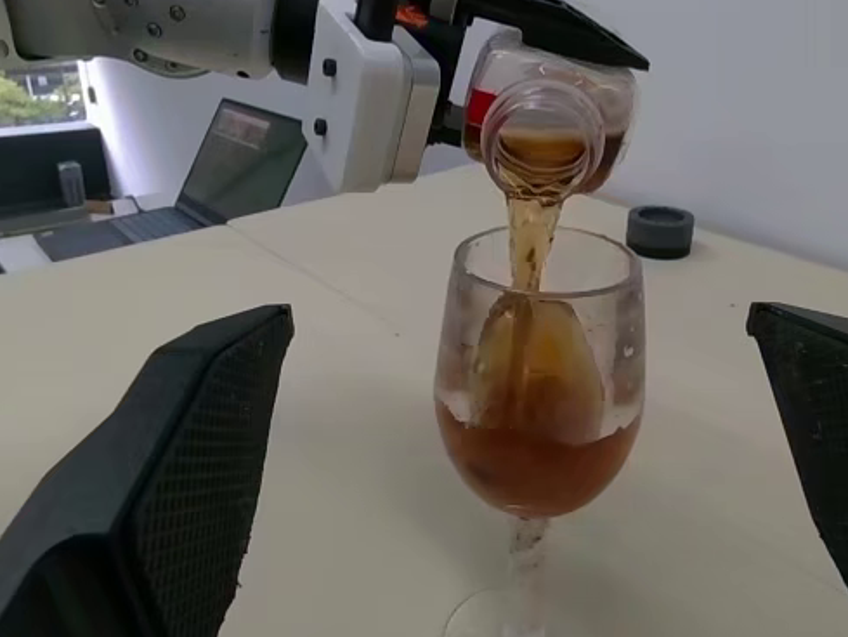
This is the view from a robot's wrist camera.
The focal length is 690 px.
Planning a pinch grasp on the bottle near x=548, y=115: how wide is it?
Close to 5.4 cm.
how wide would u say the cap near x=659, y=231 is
Close to 5.7 cm.
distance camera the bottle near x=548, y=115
It's 19.9 cm away.
